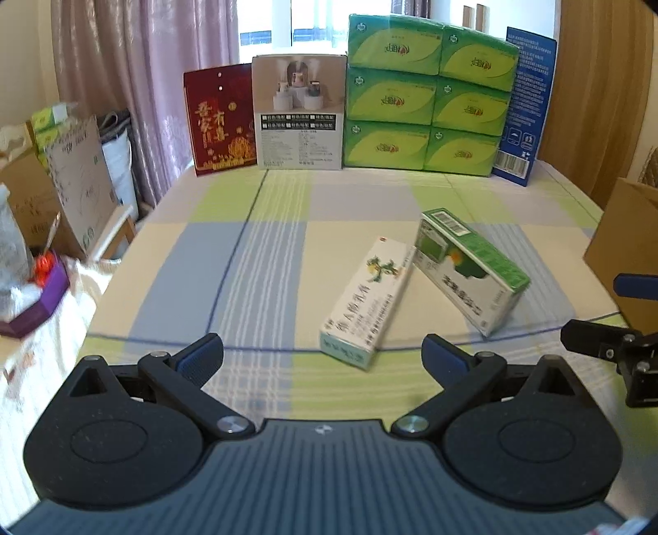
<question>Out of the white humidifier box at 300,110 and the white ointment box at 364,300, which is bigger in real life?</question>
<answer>The white humidifier box.</answer>
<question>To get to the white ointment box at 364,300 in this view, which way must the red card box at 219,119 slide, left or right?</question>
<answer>Right.</answer>
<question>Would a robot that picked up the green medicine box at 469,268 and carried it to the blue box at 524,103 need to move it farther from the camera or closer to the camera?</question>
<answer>Farther.</answer>
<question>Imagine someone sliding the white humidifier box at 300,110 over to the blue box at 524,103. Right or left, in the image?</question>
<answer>Right.</answer>
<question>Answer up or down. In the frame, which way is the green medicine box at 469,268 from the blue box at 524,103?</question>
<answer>Down.</answer>
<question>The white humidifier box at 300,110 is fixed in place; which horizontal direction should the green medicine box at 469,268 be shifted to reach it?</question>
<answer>Left.</answer>
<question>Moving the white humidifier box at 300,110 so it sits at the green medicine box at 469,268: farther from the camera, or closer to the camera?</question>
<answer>Closer.</answer>
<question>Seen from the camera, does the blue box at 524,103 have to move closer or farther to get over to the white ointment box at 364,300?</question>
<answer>Closer.</answer>
